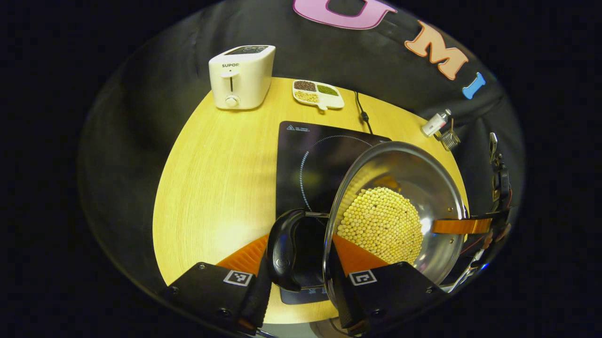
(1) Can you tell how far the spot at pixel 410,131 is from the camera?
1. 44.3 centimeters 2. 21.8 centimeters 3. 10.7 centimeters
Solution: 1. 44.3 centimeters
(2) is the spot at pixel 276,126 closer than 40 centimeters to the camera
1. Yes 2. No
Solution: 1. Yes
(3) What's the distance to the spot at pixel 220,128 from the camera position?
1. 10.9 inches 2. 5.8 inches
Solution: 1. 10.9 inches
